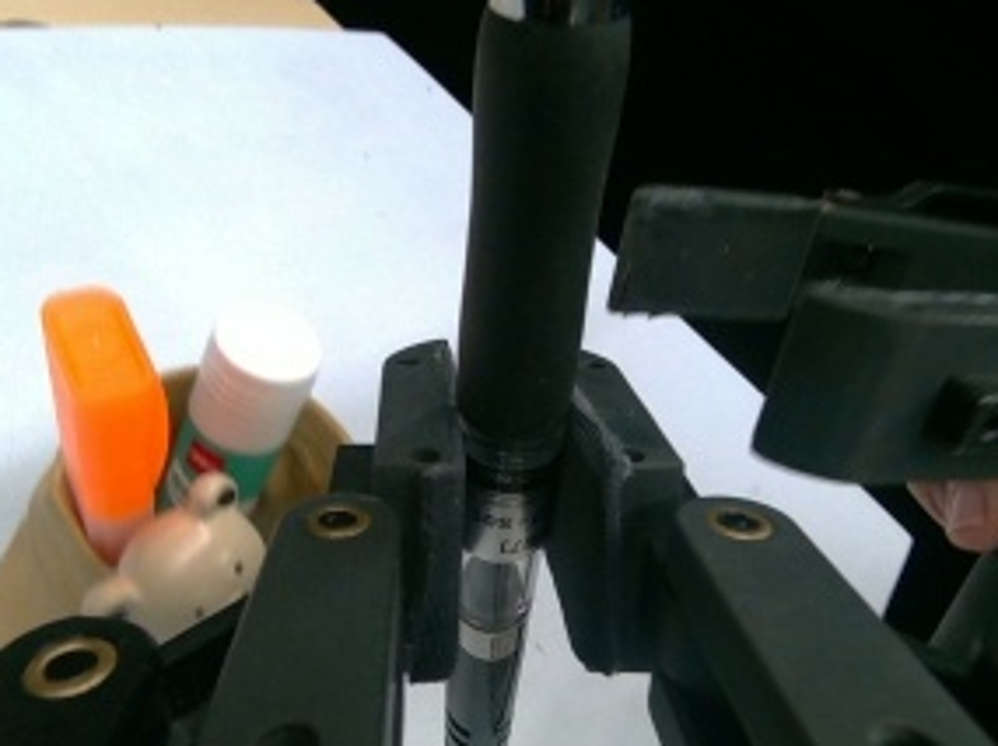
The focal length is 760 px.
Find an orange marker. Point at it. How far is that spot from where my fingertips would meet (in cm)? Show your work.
Where the fingertips would meet: pixel (508, 416), depth ~ 11.2 cm
Orange marker: pixel (103, 376), depth ~ 12.1 cm
Ahead = object depth - fingertip depth = 12.1 - 11.2 = 0.9 cm
Right of the fingertips ~ -6.4 cm
Down from the fingertips ~ -0.6 cm
Total distance = sqrt(ahead**2 + right**2 + down**2) = sqrt(0.9**2 + (-6.4)**2 + (-0.6)**2) = 6.5 cm
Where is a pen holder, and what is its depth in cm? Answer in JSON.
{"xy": [47, 569], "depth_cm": 16.4}
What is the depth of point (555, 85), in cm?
7.0
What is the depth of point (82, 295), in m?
0.128
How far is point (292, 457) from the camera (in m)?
0.216
